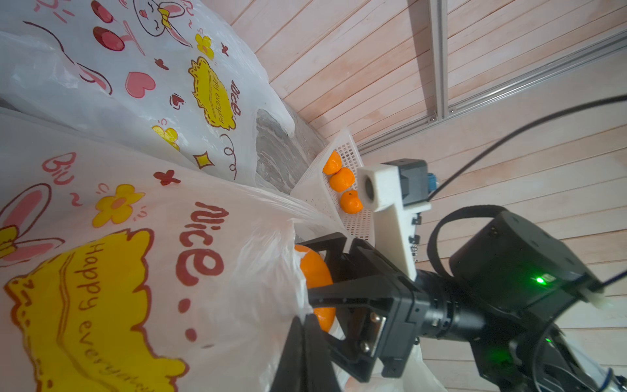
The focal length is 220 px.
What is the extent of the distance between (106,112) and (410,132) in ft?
2.766

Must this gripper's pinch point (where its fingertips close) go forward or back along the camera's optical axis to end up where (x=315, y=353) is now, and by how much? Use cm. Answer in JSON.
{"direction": "back", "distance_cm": 2.4}

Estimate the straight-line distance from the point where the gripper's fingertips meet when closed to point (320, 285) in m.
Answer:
0.074

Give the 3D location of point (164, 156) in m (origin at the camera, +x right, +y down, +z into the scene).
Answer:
(-0.157, -0.045, 0.241)

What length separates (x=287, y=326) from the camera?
0.337 feet

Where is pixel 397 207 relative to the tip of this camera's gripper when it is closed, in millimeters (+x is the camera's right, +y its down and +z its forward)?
(59, -46, 49)

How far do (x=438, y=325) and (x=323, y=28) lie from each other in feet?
1.743

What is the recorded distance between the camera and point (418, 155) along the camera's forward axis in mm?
801

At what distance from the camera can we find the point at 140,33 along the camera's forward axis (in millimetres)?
252

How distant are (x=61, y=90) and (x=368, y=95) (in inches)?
25.71

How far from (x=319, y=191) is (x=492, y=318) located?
276 mm

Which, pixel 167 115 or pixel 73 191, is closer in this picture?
pixel 73 191

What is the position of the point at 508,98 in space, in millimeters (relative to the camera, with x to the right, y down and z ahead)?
(632, -300, 690)

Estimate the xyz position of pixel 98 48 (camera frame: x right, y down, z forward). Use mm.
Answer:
(-201, -136, 210)

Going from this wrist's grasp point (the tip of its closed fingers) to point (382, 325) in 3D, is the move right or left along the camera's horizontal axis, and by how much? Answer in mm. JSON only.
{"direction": "right", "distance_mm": 46}

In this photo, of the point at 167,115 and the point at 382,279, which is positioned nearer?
the point at 382,279

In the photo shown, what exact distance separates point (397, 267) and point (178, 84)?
0.312 metres

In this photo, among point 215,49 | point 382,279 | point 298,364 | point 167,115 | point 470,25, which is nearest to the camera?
point 298,364

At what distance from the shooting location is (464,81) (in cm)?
66.5

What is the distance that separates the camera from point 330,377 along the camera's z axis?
0.204 feet

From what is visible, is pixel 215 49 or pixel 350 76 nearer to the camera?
pixel 215 49

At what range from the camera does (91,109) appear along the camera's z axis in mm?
192

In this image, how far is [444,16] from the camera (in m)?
0.442

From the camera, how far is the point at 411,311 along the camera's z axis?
5.62 inches

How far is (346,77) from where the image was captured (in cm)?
59.1

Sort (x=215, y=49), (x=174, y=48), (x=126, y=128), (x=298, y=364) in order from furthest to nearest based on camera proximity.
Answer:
(x=215, y=49)
(x=174, y=48)
(x=126, y=128)
(x=298, y=364)

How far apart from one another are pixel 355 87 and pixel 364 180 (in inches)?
21.88
